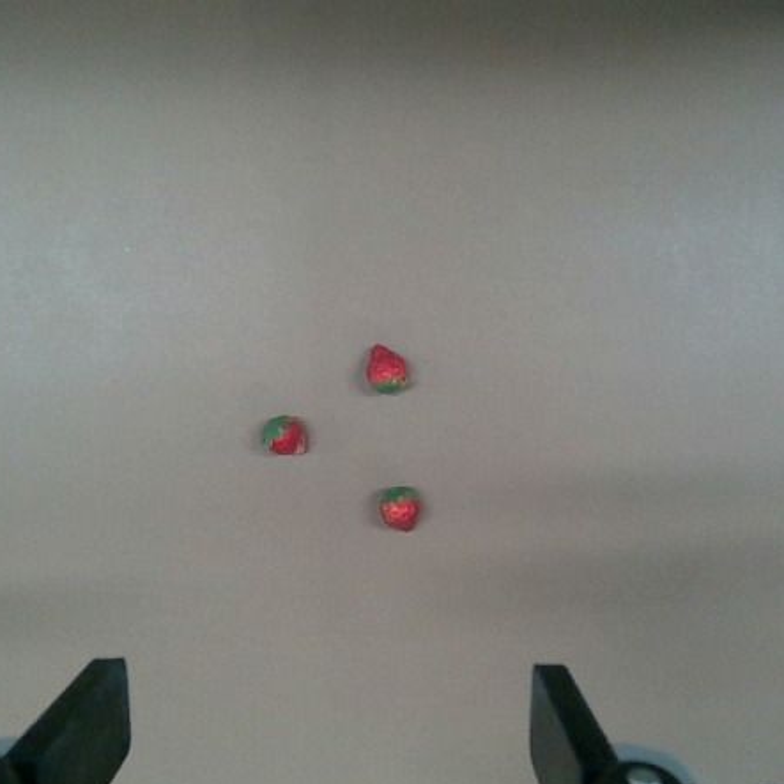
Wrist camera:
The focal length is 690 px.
To point straight at the strawberry seen at (284, 434), the robot's hand shifts in its camera picture up.
Projected onto the approach axis, the distance from the fingertips to the strawberry seen at (284, 434) comes to 38 centimetres.
Relative to the jaws, the side-to-side position of the strawberry seen at (284, 434) is 6 centimetres left.
